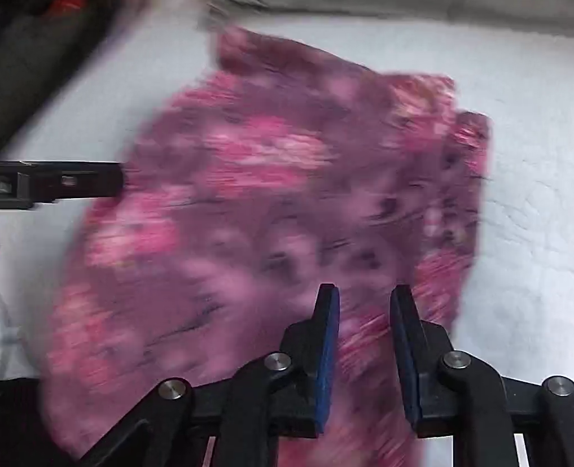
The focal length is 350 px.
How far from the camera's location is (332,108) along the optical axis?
0.652 feet

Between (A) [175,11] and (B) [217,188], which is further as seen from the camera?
(A) [175,11]

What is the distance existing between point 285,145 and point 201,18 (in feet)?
1.157

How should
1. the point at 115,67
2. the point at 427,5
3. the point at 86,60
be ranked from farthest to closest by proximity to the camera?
1. the point at 86,60
2. the point at 115,67
3. the point at 427,5

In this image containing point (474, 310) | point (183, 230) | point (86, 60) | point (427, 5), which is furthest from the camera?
point (86, 60)

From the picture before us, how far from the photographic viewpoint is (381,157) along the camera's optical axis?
0.568 feet

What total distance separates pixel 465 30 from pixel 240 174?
0.224m

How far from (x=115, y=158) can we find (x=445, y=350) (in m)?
0.343

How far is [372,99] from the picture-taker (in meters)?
0.190

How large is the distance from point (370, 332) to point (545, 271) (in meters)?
0.095

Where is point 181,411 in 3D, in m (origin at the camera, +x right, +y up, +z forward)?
(-0.026, -0.041, 0.070)

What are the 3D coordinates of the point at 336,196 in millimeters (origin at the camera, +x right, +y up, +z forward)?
(25, 19, 173)

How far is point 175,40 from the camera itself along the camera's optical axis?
0.420 meters

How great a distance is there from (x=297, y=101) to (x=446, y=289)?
0.144 meters

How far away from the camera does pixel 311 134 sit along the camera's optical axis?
195 millimetres

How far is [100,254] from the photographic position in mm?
204

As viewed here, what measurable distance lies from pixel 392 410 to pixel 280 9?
14.71 inches

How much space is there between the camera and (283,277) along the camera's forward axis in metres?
0.162

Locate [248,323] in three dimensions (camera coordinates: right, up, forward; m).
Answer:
(-0.019, -0.041, 0.157)

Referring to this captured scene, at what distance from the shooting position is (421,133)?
170 mm

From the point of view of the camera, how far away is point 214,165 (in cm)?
20.5

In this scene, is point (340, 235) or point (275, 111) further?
point (275, 111)

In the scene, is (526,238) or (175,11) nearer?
(526,238)
